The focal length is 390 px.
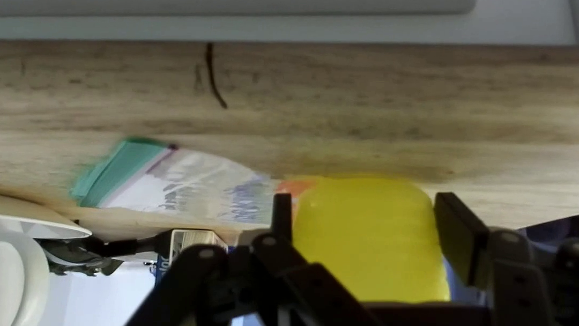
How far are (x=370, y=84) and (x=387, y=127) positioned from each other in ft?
0.058

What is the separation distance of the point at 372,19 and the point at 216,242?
0.324 meters

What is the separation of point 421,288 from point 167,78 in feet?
0.361

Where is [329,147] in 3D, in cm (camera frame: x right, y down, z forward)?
(1.3, -0.5, 13.1)

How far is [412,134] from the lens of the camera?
0.118 m

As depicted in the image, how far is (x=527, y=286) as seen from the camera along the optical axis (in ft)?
0.297

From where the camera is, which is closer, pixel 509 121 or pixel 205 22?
pixel 509 121

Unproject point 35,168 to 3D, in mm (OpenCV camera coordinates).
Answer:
(-110, 2, 172)

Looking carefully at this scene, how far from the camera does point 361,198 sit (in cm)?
15.2

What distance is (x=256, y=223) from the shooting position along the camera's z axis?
30.6 centimetres

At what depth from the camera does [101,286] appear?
6.287ft

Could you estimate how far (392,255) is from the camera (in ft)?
0.466

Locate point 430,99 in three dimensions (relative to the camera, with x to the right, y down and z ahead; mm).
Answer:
(37, -16, 103)

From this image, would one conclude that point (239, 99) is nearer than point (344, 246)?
Yes

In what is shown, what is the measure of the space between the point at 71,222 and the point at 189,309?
0.710ft

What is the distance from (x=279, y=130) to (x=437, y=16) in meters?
0.063

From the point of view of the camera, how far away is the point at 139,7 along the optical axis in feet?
0.434

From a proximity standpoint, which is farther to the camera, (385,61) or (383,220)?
(383,220)

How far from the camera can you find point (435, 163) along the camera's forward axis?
14.2cm

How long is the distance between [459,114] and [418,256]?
62 mm

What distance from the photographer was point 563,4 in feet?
0.401
